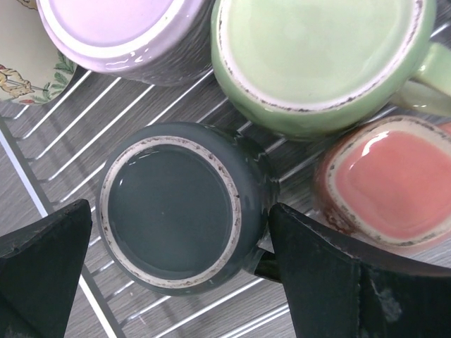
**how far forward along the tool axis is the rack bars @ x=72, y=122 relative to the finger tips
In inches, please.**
6.3in

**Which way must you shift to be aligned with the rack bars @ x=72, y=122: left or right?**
Left

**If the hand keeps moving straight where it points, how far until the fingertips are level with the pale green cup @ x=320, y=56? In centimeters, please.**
2.1cm

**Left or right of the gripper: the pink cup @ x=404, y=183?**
Right

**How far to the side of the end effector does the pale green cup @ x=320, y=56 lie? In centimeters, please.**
5.2cm right

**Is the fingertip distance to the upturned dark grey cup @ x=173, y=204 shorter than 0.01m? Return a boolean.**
False

